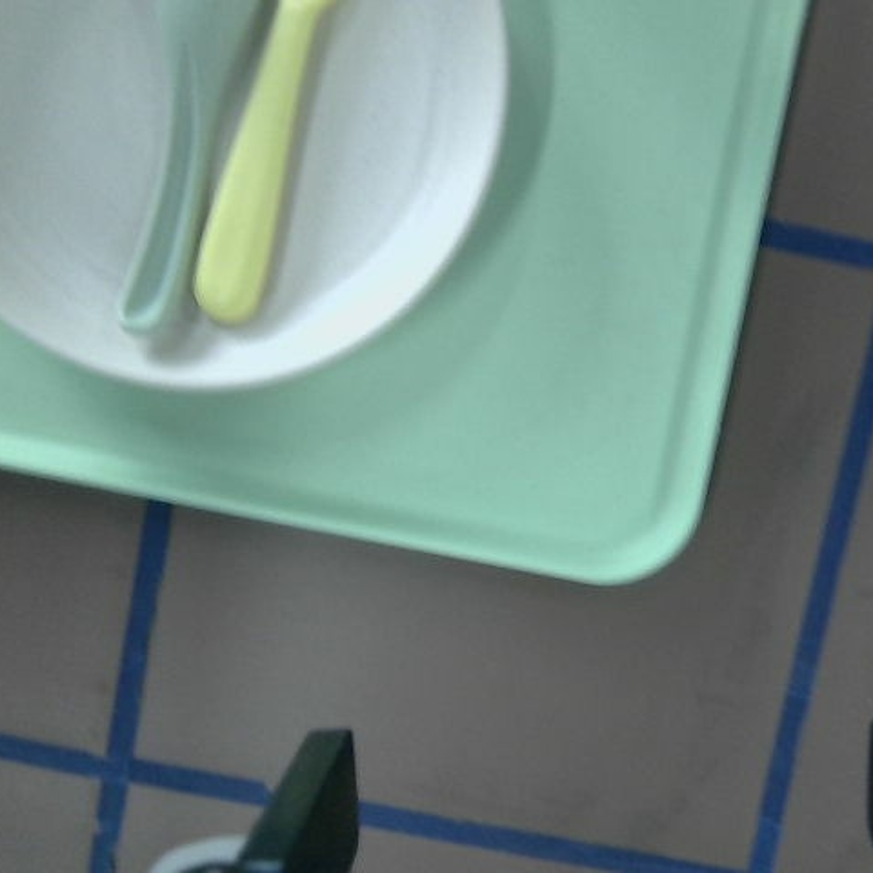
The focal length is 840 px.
How far is the plate seen at (60, 80) beyond where the jaws currently end, along the gripper axis? Measure in millimetres. Answer in JSON.
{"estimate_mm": 135}
Which direction, left or right, aligns the end effector with the plate seen at (60, 80)? Answer in JSON.
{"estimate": "left"}
